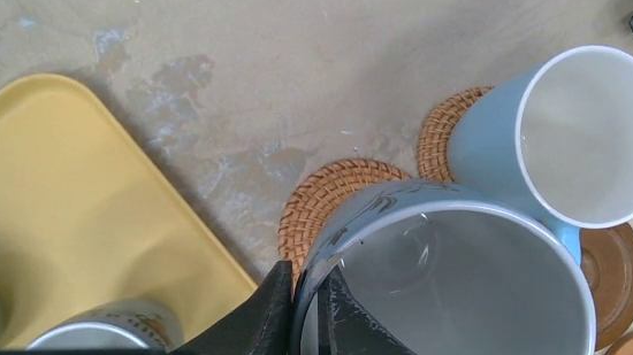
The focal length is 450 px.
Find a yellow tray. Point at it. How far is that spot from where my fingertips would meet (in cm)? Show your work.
Where the fingertips would meet: pixel (307, 269), depth ≈ 14.8 cm
Yellow tray: pixel (75, 225), depth ≈ 26.9 cm
Forward = object depth - fingertip depth = 26.9 - 14.8 = 12.1 cm
Right of the fingertips ≈ -14.8 cm
Down from the fingertips ≈ -0.6 cm
Straight-line distance = sqrt(forward^2 + right^2 + down^2) = sqrt(12.1^2 + (-14.8)^2 + (-0.6)^2) = 19.1 cm
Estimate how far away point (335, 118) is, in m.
0.296
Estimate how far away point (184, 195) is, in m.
0.282
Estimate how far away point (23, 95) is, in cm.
26.2
